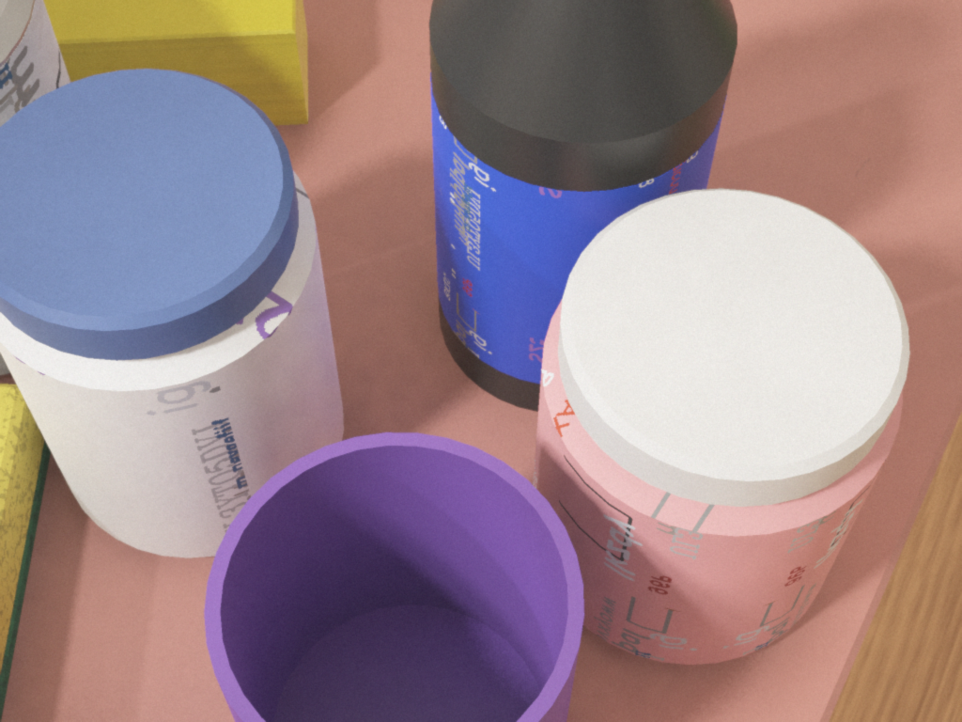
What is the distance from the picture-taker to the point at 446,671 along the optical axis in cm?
35.8

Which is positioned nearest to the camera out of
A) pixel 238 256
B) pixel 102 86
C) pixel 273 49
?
pixel 238 256

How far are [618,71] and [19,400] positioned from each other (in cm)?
17.3

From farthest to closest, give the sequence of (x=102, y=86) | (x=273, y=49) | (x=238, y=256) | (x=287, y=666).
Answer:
1. (x=273, y=49)
2. (x=287, y=666)
3. (x=102, y=86)
4. (x=238, y=256)

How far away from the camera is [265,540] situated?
0.983ft

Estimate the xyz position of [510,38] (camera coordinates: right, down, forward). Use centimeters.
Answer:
(0.6, -6.6, 30.0)

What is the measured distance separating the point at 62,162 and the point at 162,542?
10.4 cm

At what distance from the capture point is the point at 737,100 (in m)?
0.460

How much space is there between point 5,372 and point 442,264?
0.406 ft

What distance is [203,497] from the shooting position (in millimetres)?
345

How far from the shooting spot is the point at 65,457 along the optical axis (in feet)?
1.126

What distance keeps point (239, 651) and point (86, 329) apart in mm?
72

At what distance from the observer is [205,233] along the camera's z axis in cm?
29.7

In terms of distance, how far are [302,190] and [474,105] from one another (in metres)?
0.045

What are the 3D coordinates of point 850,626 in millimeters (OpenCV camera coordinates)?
(92, 66, 369)

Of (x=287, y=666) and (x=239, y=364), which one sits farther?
(x=287, y=666)

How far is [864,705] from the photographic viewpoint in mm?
1111

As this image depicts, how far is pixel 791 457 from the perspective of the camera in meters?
0.282

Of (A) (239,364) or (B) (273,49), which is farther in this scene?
(B) (273,49)

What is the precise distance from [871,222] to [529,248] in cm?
14.2

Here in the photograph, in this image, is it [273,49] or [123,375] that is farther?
[273,49]

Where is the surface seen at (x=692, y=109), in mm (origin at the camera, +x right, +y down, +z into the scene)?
(44, -52, 309)

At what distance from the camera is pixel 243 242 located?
0.296 m
